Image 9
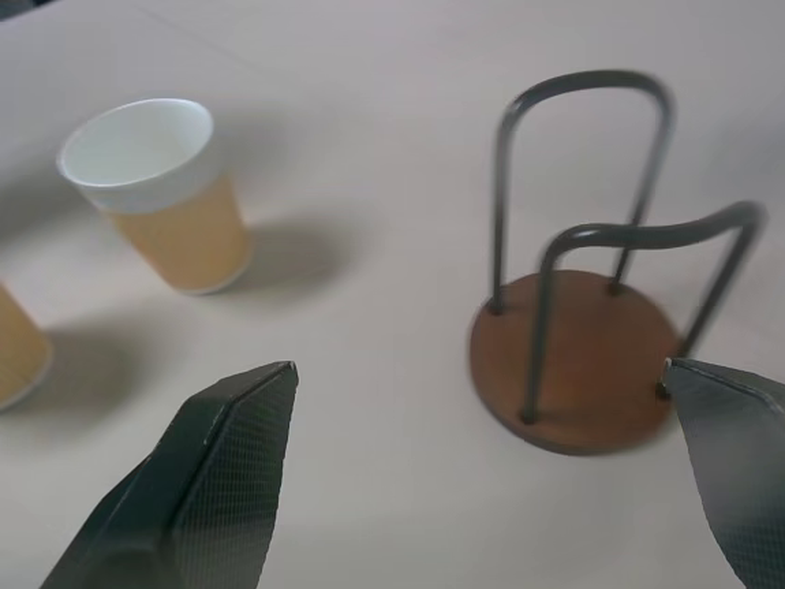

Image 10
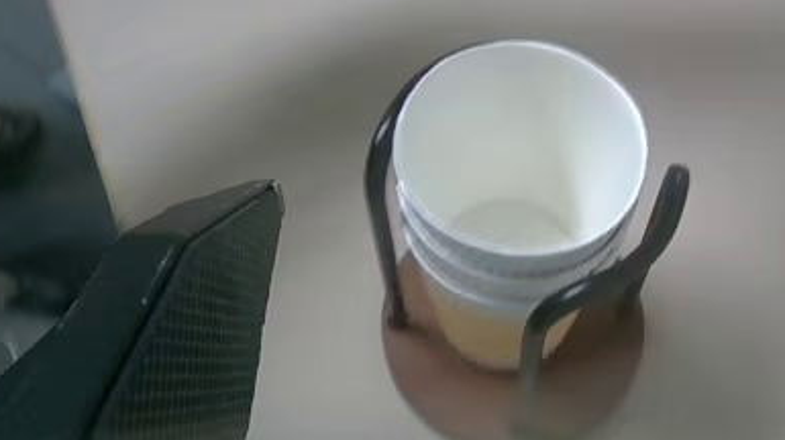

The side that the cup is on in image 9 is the left.
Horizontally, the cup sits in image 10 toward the right.
